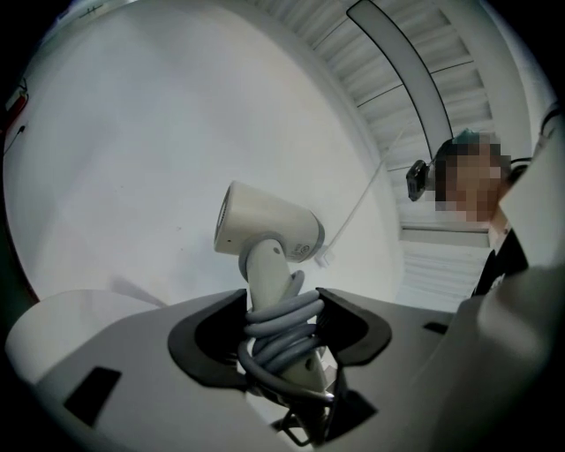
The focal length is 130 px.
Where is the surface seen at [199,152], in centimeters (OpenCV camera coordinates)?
(-29.9, -26.9, 40.5)

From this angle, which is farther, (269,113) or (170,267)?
(269,113)

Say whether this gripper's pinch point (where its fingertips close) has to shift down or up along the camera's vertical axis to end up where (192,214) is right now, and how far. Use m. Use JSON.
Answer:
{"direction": "up", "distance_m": 0.091}

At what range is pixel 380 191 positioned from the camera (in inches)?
41.89

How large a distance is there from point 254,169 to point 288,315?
1.743ft

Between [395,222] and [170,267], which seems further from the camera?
[395,222]

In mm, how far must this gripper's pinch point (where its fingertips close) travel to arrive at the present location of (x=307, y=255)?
39

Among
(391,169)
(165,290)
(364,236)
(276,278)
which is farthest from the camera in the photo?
(391,169)

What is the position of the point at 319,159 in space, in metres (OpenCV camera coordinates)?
(0.207, -0.368, 0.674)

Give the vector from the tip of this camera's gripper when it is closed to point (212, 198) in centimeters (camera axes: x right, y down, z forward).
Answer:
(-25.0, -15.2, 32.3)

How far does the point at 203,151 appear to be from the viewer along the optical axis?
16.23 inches

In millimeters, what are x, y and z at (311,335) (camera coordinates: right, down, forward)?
(19, 71, 70)

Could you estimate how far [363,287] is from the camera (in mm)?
912

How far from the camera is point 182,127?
366mm

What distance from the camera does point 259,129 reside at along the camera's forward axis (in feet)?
1.68

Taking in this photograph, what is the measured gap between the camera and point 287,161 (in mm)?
578

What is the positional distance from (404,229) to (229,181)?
2.14 meters

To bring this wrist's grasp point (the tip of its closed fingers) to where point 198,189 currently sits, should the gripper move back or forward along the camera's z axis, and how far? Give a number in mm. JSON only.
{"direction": "forward", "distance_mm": 300}

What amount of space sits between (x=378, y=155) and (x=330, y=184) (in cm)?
94.5

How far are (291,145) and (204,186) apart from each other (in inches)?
17.52

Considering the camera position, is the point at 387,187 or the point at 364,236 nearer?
the point at 364,236

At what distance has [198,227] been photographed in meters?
0.41

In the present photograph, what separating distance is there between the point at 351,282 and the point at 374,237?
1.447ft

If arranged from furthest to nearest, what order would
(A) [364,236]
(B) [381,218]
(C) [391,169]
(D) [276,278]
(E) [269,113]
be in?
1. (C) [391,169]
2. (B) [381,218]
3. (A) [364,236]
4. (E) [269,113]
5. (D) [276,278]

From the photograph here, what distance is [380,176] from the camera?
3.558 ft

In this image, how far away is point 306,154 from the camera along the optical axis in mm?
633

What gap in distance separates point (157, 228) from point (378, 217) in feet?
4.65
